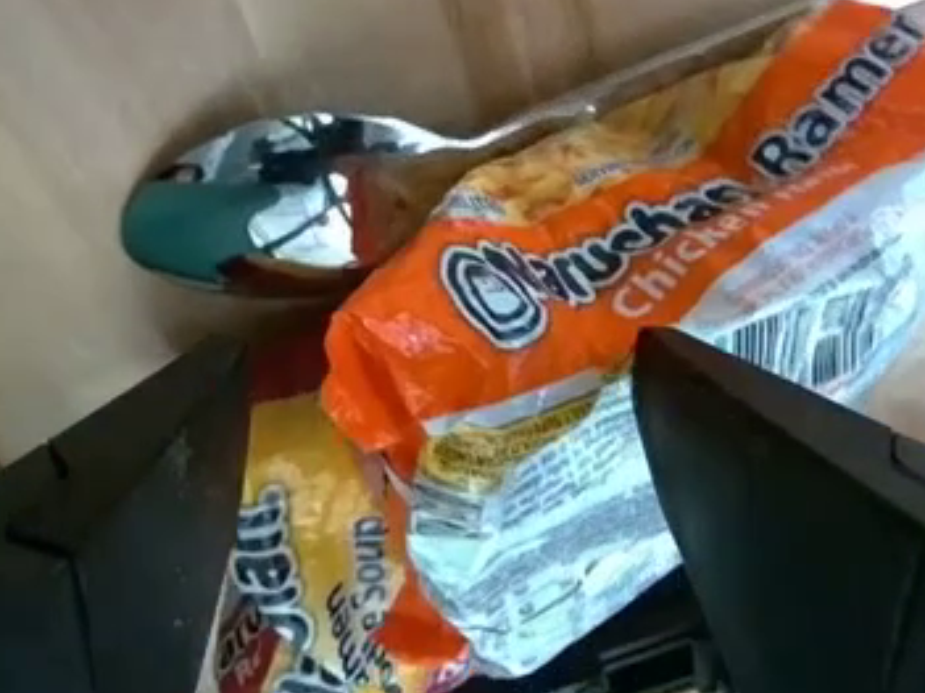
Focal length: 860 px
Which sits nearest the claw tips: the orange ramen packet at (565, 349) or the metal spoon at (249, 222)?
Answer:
the orange ramen packet
